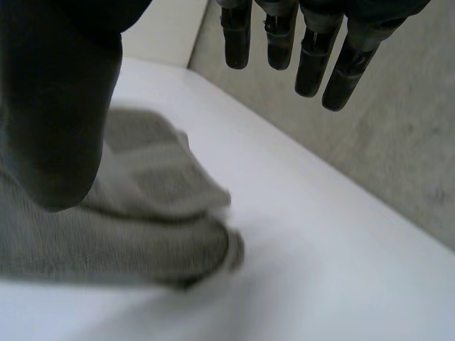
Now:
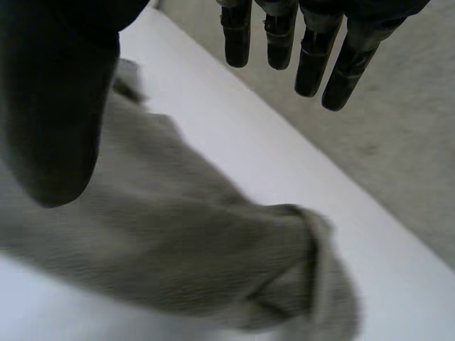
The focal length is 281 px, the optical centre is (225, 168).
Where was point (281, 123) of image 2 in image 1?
[333, 174]
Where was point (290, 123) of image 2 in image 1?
[342, 173]
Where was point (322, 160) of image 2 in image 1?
[386, 212]
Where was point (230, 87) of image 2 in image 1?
[274, 140]
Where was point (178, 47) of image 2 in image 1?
[217, 105]
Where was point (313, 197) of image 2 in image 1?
[392, 262]
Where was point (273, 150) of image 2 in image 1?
[335, 210]
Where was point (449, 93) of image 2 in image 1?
out of view
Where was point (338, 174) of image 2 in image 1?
[408, 227]
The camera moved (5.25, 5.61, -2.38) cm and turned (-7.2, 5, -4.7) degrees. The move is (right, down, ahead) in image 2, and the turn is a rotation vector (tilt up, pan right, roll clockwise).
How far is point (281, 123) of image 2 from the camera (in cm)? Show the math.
In image 1: (333, 174)
Lens distortion: small
Without the rotation = (333, 174) rotated by (7.2, -5, 4.7) degrees = (307, 147)
Parallax in x = 307 - 281 = 26 px
Pixels from centre = 307 - 225 = 82 px
Depth = (focal length * move right - pixels from centre * move ahead) / parallax = (281 * 5.25 - 82 * (-2.38)) / 26 = (1475.25 - (-195.16)) / 26 = 1670.41 / 26 = 64.2 cm
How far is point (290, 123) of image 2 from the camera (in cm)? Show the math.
In image 1: (342, 173)
Lens distortion: small
Without the rotation = (342, 173) rotated by (7.2, -5, 4.7) degrees = (315, 146)
Parallax in x = 315 - 290 = 25 px
Pixels from centre = 315 - 225 = 90 px
Depth = (focal length * move right - pixels from centre * move ahead) / parallax = (281 * 5.25 - 90 * (-2.38)) / 25 = (1475.25 - (-214.2)) / 25 = 1689.45 / 25 = 67.6 cm
